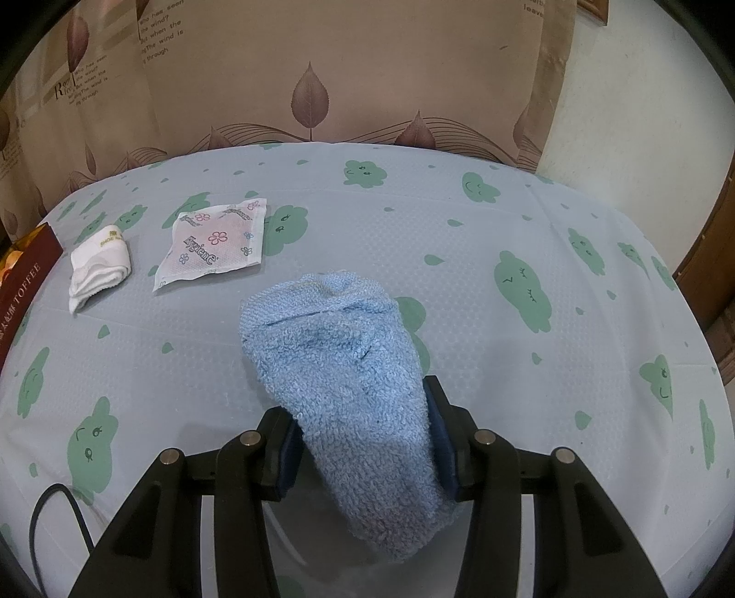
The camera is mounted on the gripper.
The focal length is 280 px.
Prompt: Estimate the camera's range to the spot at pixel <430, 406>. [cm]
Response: 9.4 centimeters

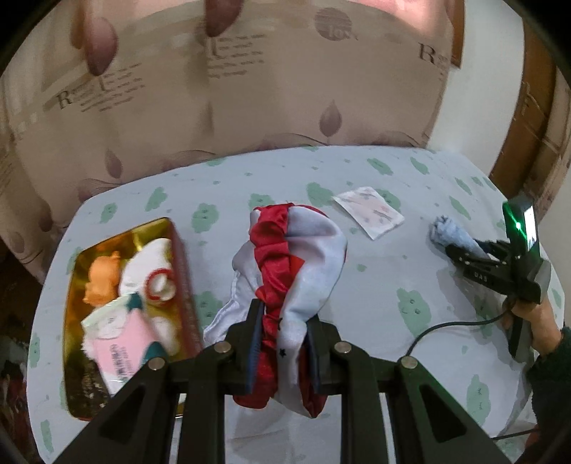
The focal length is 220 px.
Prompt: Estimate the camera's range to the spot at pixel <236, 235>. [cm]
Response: 29.8 centimeters

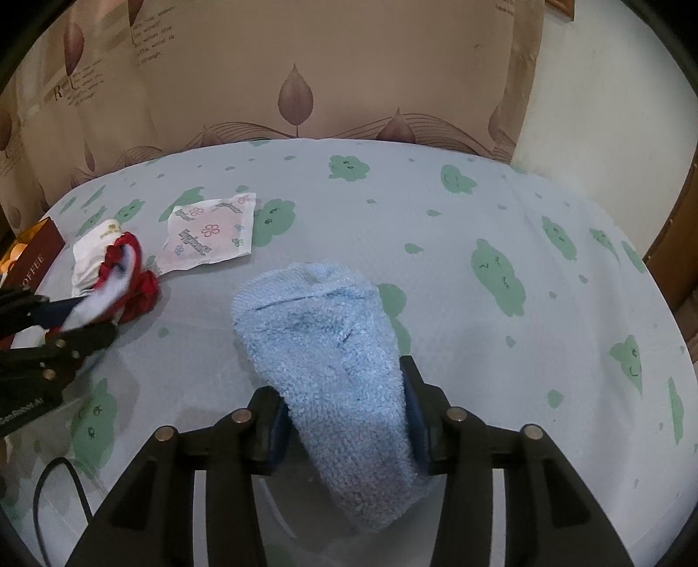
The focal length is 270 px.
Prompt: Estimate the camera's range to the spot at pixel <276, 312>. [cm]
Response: 10.1 centimeters

